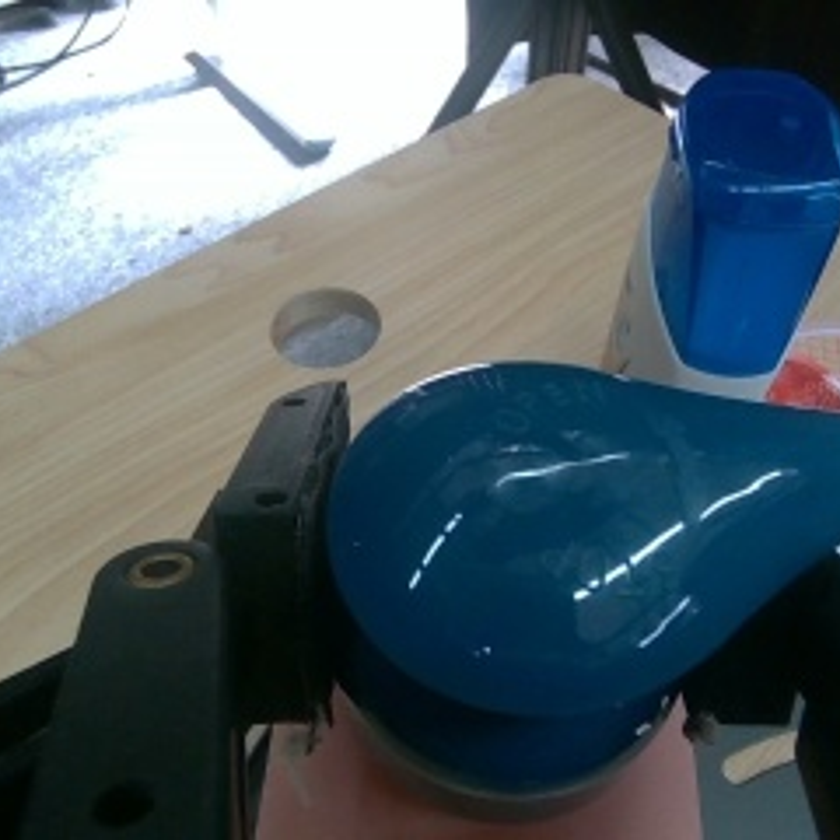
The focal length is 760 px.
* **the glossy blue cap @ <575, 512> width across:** 46 mm
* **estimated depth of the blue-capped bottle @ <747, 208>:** 136 mm
